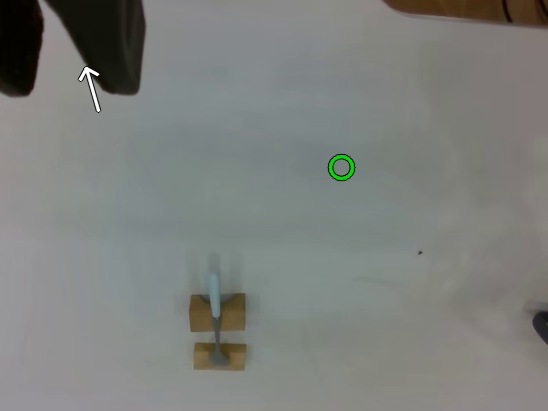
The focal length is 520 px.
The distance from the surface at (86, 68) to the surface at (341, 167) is 25 centimetres.
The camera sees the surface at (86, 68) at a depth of 47 centimetres.
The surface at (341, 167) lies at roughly 52 centimetres from the camera.
